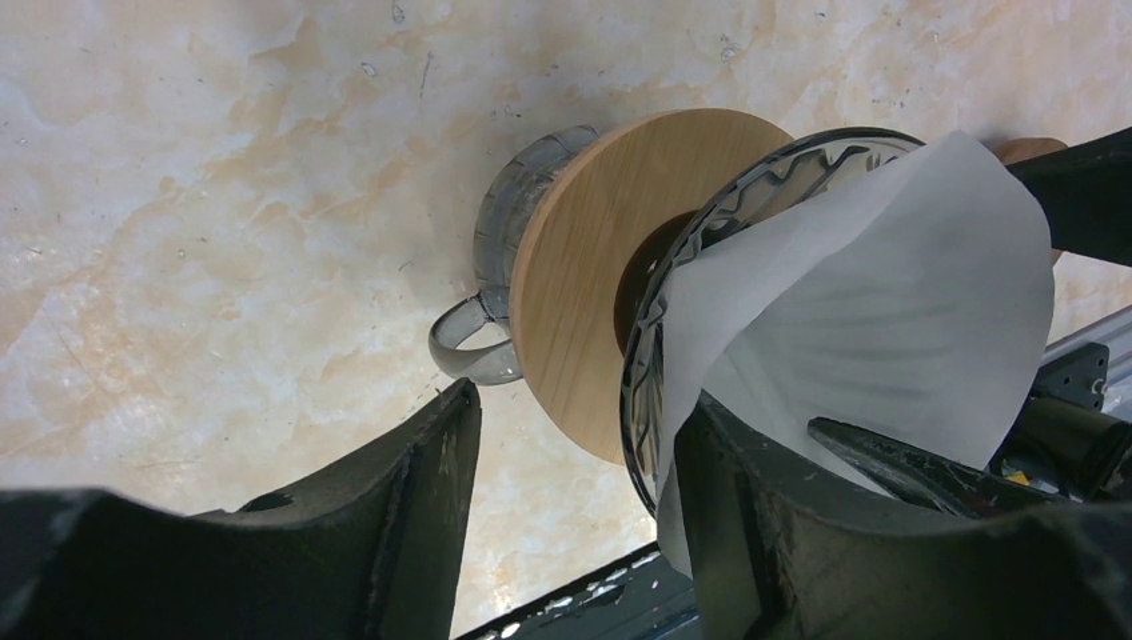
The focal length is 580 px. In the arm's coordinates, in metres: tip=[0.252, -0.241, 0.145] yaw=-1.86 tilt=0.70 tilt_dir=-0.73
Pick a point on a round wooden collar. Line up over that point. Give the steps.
Round wooden collar: at (642, 179)
Spot straight below the gripper: (544, 362)
Gap right in the image ~ 0.029 m
Gap up in the image ~ 0.054 m
Image right, in the arm's axes = (cos(yaw), sin(yaw)) = (cos(-1.86), sin(-1.86)) = (-0.285, -0.958)
Image up, in the arm's axes = (-sin(yaw), cos(yaw)) = (0.958, -0.285)
Move = gap right * image right + gap up * image up = 0.029 * (-0.285, -0.958) + 0.054 * (0.958, -0.285) = (0.043, -0.043) m
Goal = tip + move = (0.252, -0.241) + (0.043, -0.043) = (0.295, -0.284) m
Distance to move = sqrt(0.043**2 + (-0.043)**2) = 0.061 m
Already lined up (within 0.02 m)? 0.061 >= 0.02, so no
